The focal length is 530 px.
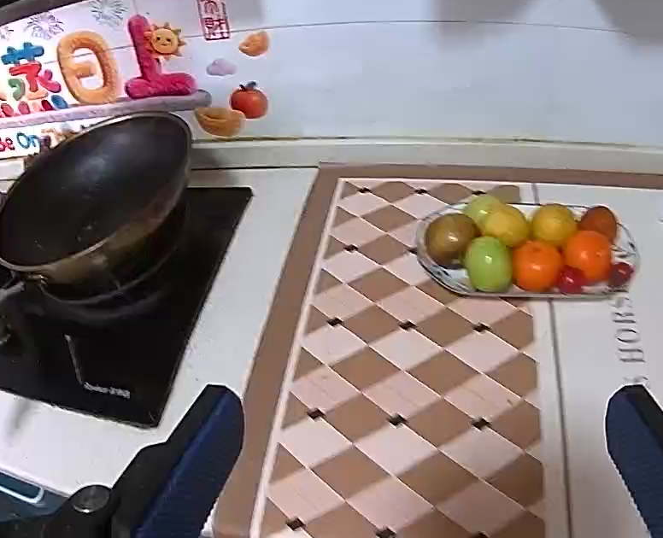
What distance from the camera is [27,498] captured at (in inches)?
22.04

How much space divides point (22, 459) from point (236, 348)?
0.308 metres

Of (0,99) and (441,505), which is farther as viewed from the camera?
(0,99)

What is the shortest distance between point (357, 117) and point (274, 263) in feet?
0.829

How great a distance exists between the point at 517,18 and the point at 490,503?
56.8 cm

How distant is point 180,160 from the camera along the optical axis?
1.988 ft

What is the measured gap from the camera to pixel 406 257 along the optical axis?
652mm

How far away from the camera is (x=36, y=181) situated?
68.3cm

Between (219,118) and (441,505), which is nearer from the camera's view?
(441,505)

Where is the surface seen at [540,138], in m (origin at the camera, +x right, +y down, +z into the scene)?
(0.305, -0.193, 0.712)

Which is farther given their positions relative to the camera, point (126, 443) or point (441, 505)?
point (126, 443)

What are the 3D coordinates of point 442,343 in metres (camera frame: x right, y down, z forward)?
(0.120, 0.082, 0.557)

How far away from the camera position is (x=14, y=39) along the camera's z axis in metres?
0.728

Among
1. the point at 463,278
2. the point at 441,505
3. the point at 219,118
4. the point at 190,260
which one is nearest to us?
the point at 441,505

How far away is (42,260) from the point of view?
2.088 ft

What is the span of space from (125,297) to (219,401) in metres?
0.588

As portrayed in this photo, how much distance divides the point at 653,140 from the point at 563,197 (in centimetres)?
18.0

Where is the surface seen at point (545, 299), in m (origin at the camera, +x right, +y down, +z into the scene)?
(0.247, 0.037, 0.572)

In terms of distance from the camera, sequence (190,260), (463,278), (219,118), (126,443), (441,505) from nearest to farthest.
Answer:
(441,505) < (126,443) < (463,278) < (190,260) < (219,118)

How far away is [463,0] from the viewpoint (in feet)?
1.911

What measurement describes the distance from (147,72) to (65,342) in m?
0.421

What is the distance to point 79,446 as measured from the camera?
1.726ft

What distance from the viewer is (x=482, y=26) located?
60.3 centimetres
